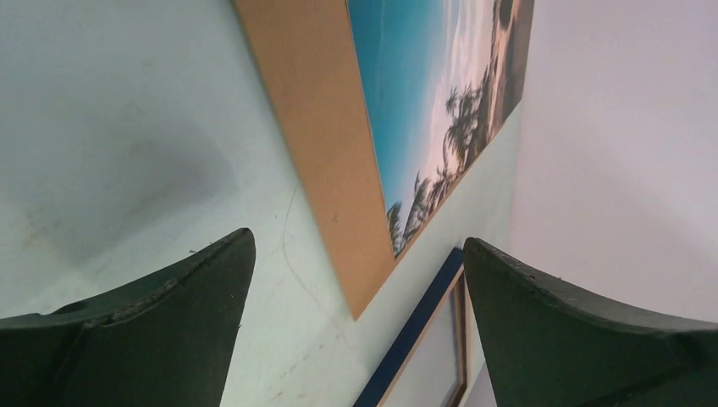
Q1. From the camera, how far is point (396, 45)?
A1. 228 mm

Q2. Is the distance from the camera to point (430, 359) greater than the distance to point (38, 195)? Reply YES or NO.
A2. YES

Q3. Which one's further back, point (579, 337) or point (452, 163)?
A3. point (452, 163)

